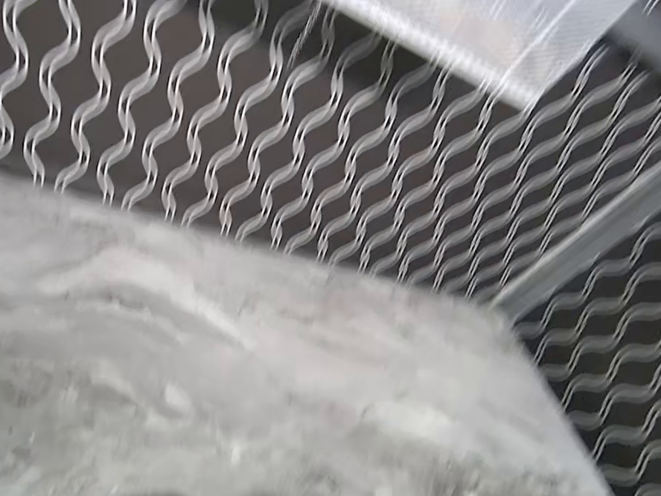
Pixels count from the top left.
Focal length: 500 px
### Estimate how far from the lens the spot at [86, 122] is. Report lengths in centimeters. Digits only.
50.9

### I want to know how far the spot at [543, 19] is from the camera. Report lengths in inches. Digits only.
18.2

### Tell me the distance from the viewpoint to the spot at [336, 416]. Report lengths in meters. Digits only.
0.549

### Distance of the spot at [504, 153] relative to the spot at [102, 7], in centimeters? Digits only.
54.4

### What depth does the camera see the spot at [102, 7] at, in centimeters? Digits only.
45.0

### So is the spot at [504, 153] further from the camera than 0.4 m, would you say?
yes

